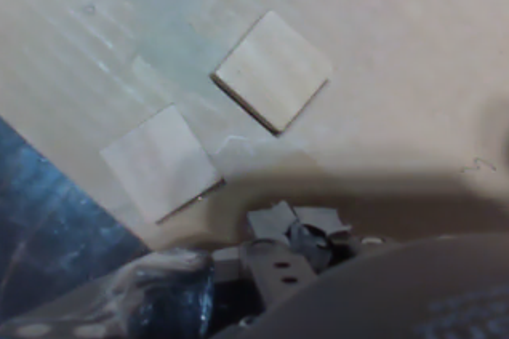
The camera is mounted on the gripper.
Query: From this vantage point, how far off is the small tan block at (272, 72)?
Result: Depth: 24.2 centimeters.
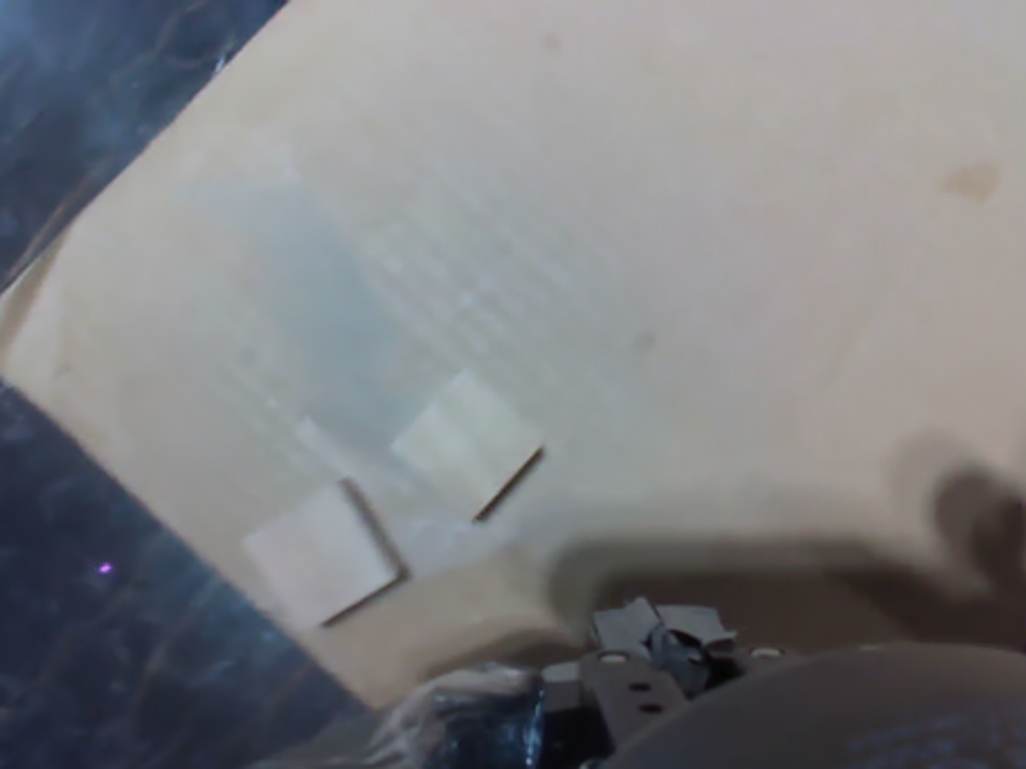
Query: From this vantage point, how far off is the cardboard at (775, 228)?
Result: Depth: 30.7 centimeters.
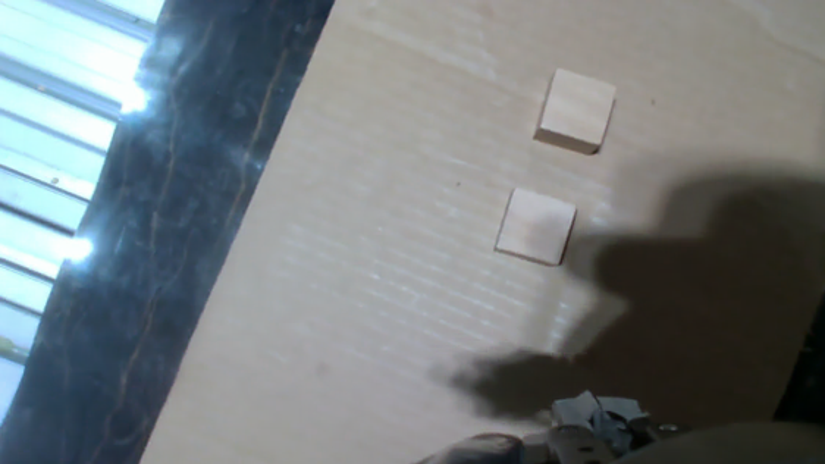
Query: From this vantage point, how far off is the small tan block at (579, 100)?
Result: Depth: 32.0 centimeters.
